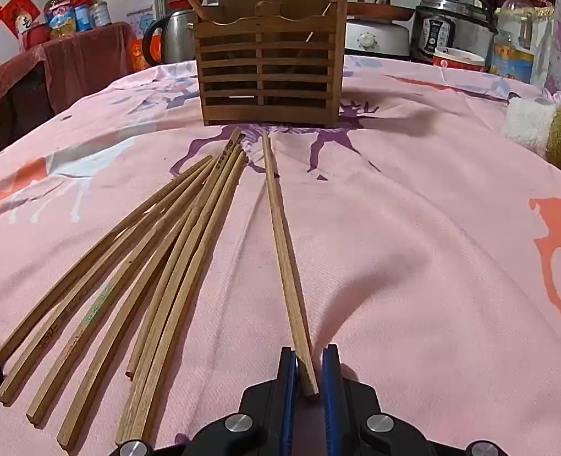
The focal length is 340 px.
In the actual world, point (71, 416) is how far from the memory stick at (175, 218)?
Not in frame.
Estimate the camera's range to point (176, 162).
Roughly 10.9 inches.
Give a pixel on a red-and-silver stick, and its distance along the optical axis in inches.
Not visible.
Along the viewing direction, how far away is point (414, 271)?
Roughly 6.0 inches.
